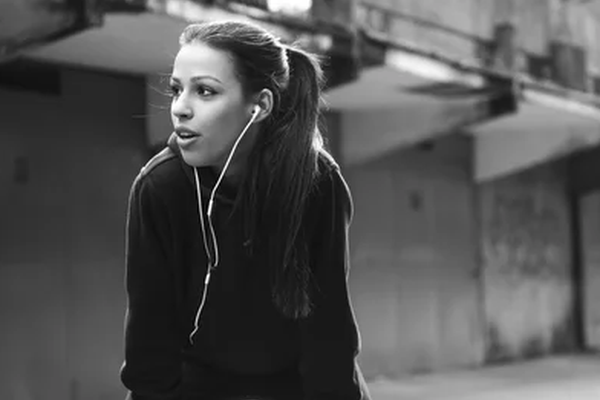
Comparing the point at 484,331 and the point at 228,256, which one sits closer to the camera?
the point at 228,256

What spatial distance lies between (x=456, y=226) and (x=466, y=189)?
46 cm

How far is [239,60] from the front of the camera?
2.53 meters

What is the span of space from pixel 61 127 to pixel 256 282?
6800 mm

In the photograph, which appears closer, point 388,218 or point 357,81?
point 357,81

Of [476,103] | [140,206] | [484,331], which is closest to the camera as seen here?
[140,206]

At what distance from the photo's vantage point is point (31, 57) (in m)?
8.82

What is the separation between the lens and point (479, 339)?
553 inches

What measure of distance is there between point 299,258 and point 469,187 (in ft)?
38.1

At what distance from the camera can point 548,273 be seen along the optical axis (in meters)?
15.4

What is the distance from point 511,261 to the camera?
1465 centimetres

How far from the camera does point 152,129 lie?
9800 millimetres

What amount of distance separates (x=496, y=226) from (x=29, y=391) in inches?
275

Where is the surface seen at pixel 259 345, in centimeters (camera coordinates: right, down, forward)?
(-8, 29, 260)

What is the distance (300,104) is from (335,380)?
0.56 metres

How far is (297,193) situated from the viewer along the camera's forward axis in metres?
2.51

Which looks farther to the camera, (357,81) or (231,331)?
(357,81)

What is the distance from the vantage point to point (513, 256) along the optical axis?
1468 cm

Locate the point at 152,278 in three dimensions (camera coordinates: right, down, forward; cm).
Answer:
(-29, 15, 254)

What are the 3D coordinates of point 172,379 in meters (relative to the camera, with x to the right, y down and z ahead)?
(-0.25, 0.35, 2.54)

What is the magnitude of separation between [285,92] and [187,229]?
1.11 feet

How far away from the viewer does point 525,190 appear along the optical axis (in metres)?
15.0

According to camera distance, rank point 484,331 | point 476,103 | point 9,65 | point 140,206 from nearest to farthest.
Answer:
1. point 140,206
2. point 9,65
3. point 476,103
4. point 484,331
